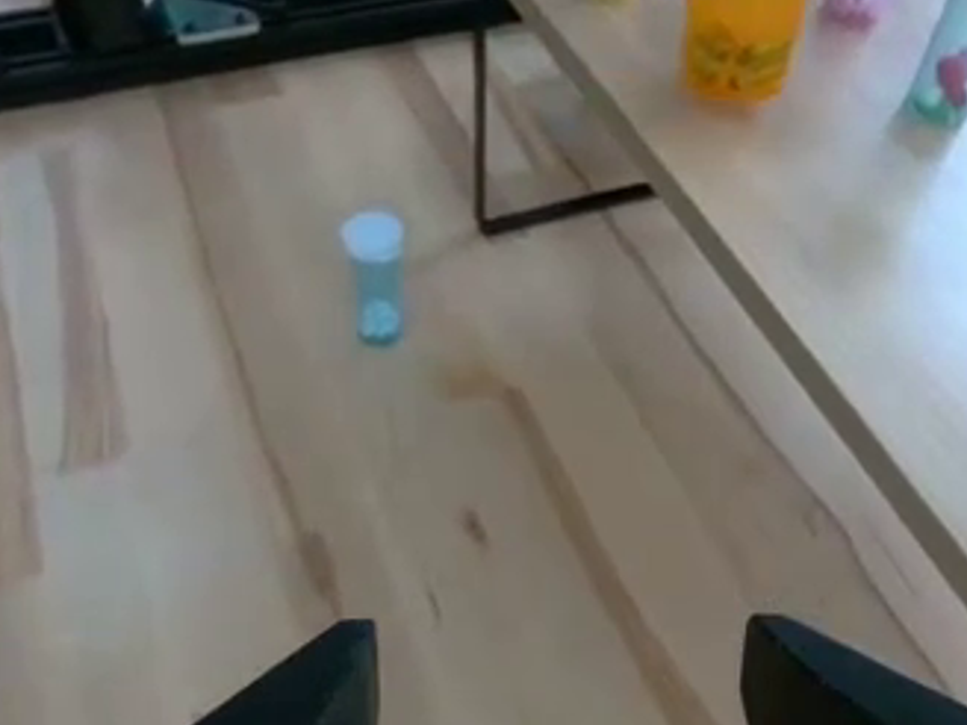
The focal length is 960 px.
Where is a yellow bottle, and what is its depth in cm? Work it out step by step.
Location: (723, 54)
Endpoints: (685, 42), (794, 42)
Apparent size = 794 - 685 = 109 px
Real size ≈ 3.7 cm
Distance = focal length * real size / apparent size = 960 * 3.7 / 109 = 32.6 cm
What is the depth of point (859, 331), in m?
0.28
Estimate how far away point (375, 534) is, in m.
0.40
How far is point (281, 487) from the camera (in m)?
0.41
